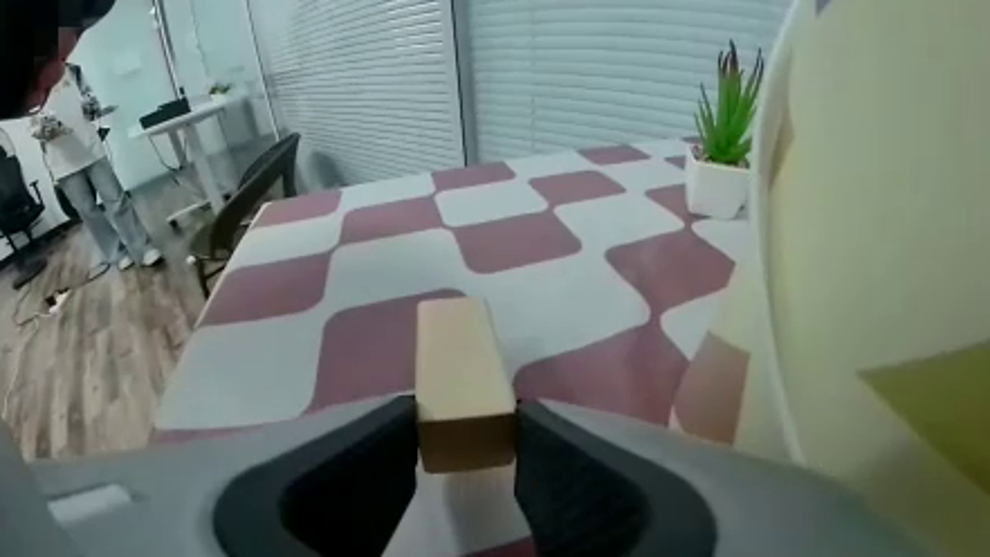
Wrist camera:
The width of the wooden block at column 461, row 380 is 3.3 centimetres.
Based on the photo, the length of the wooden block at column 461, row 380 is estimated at 6.7 centimetres.
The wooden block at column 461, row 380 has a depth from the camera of 11.6 centimetres.
